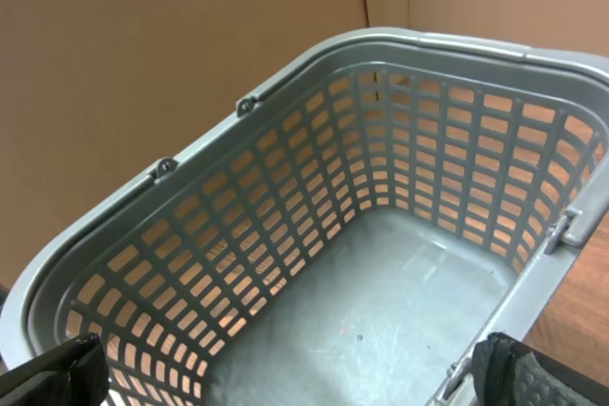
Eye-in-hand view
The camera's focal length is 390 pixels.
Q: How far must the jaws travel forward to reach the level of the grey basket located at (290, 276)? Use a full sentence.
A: The axial distance from the jaws to the grey basket is 13.8 inches.
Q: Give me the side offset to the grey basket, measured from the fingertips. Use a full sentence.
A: Relative to the jaws, the side-to-side position of the grey basket is 0.3 inches to the left.
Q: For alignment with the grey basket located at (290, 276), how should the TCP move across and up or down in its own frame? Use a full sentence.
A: The sideways and vertical offset from the gripper's axis to the grey basket located at (290, 276) is 0.3 inches to the left and 8.7 inches down.
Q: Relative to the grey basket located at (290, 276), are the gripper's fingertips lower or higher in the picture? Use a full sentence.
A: The gripper's fingertips are lower in the picture.
